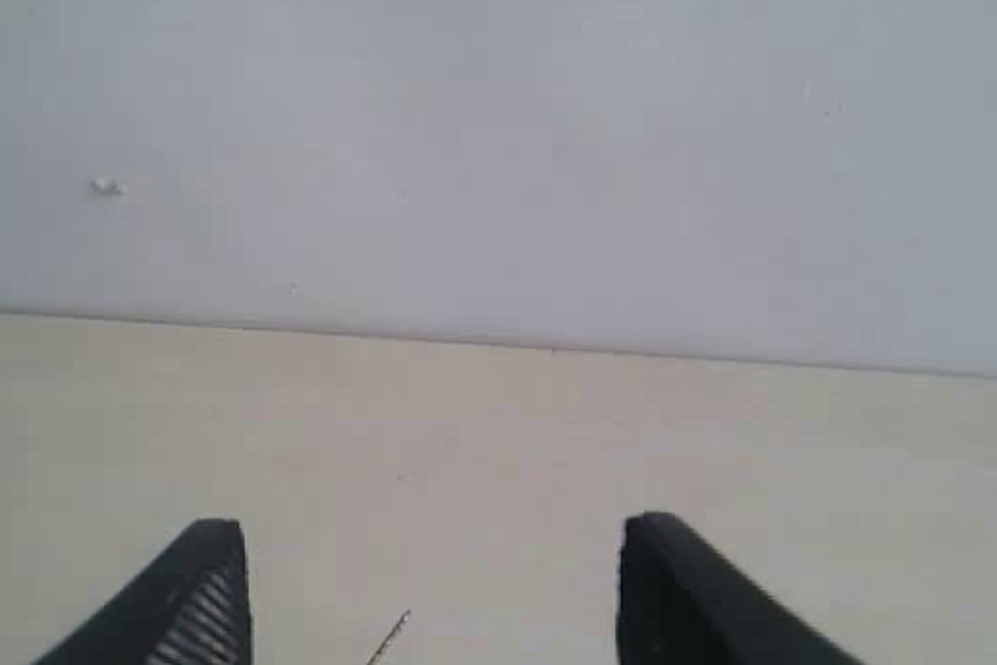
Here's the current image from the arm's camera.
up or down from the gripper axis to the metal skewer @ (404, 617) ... down
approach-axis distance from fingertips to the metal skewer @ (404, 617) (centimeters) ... 29.5
